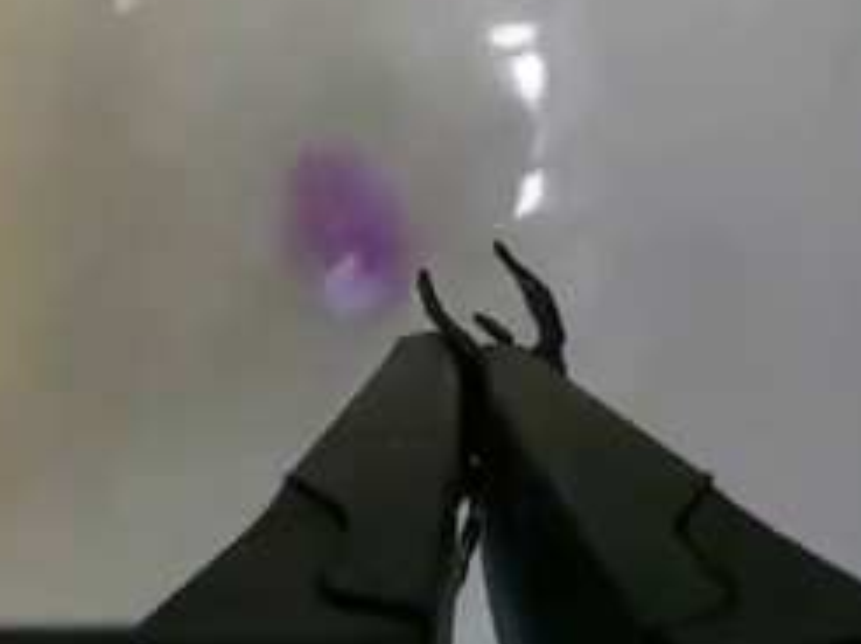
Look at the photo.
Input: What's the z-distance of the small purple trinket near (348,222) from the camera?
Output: It's about 170 mm away.
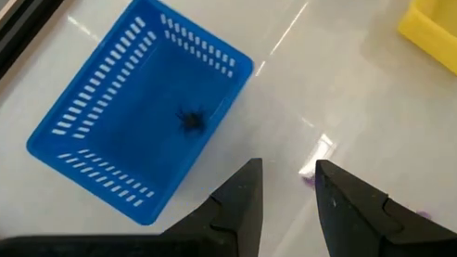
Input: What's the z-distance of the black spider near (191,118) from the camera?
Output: It's about 287 mm away.
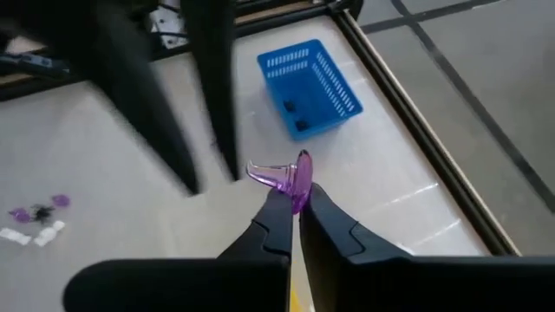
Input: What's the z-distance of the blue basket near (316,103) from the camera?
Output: It's about 477 mm away.
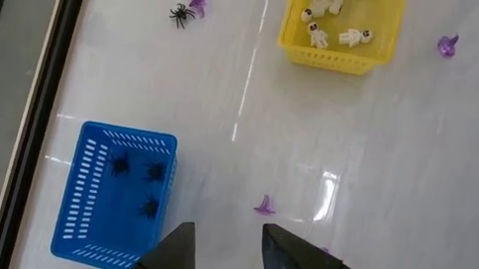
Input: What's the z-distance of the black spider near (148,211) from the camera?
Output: It's about 388 mm away.
